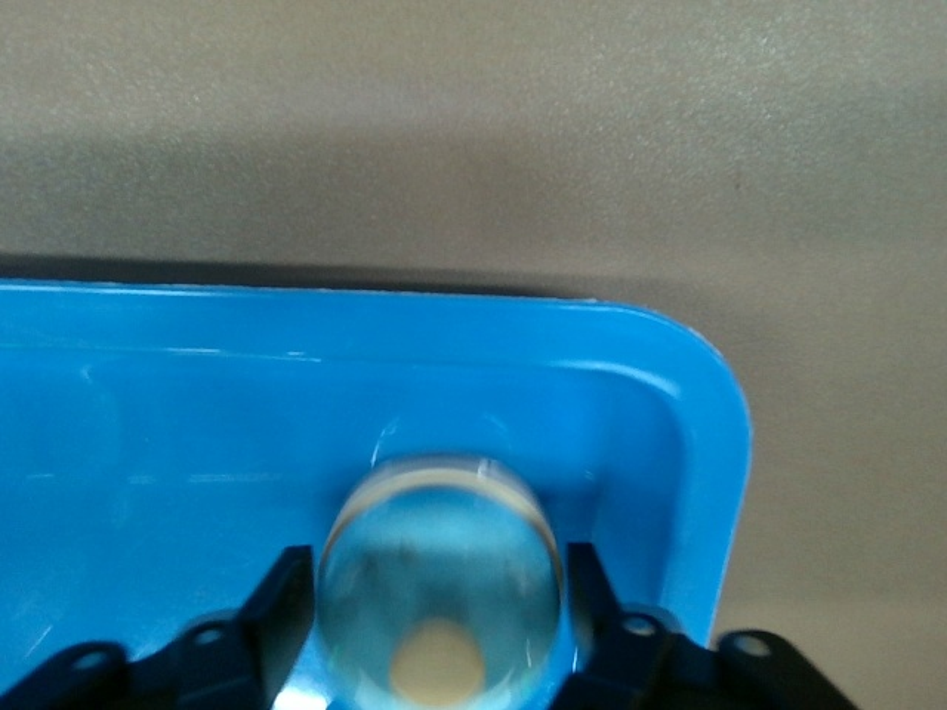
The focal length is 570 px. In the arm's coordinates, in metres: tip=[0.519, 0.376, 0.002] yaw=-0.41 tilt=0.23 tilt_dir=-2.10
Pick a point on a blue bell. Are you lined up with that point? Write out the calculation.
Blue bell: at (441, 585)
Going straight down, the gripper lands at: (440, 556)
Error right in the picture ≈ 0.004 m
Error up in the picture ≈ 0.025 m (as if seen from straight overhead; perspective puts the point's pixel below the landing spot)
Picture right, in the arm's axes = (cos(yaw), sin(yaw)) = (cos(-0.41), sin(-0.41)) = (0.917, -0.399)
Picture up, in the arm's axes = (-sin(yaw), cos(yaw)) = (0.399, 0.917)
Move = error right × picture right + error up × picture up = 0.004 × (0.917, -0.399) + 0.025 × (0.399, 0.917) = (0.014, 0.021) m
New position = tip + move = (0.519, 0.376) + (0.014, 0.021) = (0.533, 0.397) m
Distance to move = √(0.014² + 0.021²) = 0.025 m
Lined up (within 0.02 m)? 0.025 ≥ 0.02, so no
